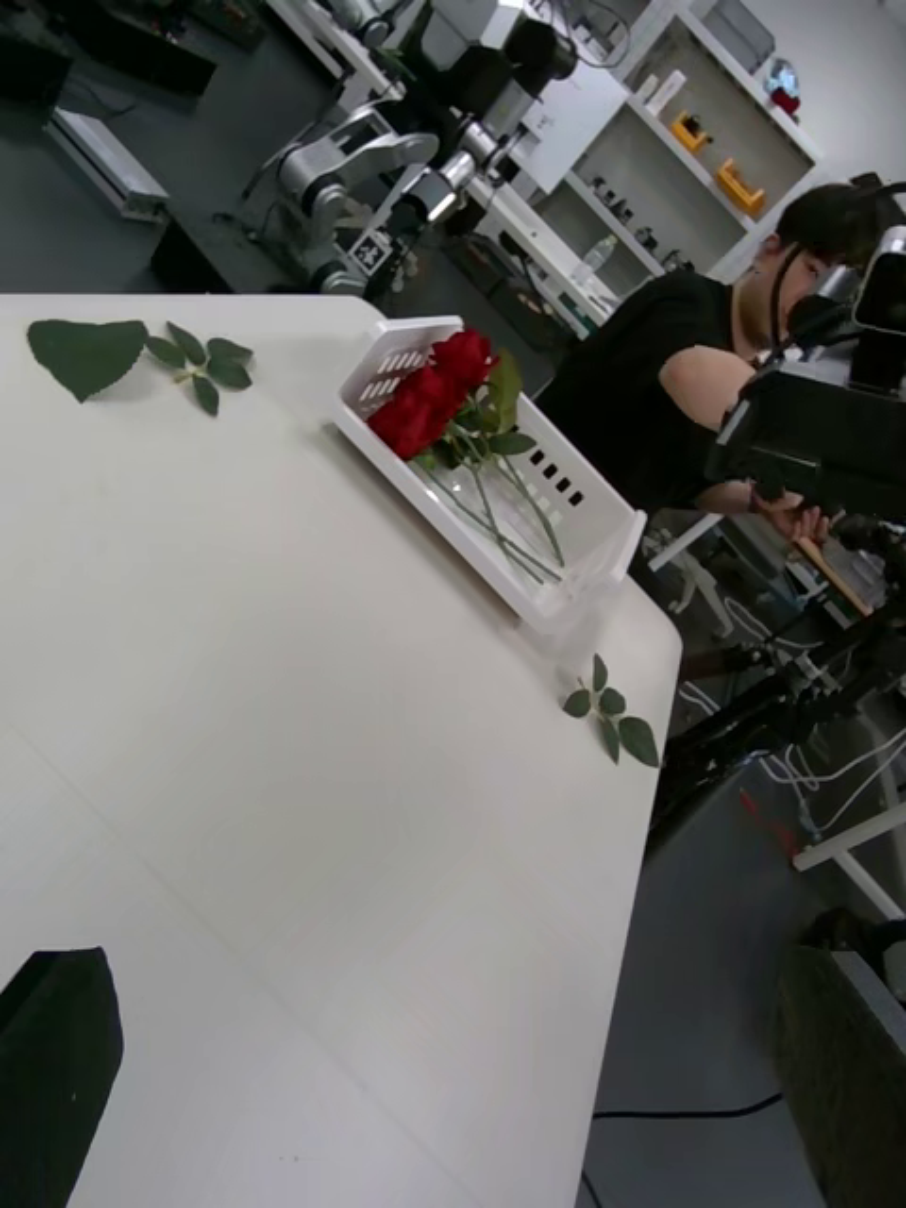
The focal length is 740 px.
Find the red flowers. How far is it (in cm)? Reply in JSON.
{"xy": [425, 395], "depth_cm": 82.7}
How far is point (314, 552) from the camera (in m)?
0.64
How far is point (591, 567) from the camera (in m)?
0.88
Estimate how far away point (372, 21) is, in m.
1.99
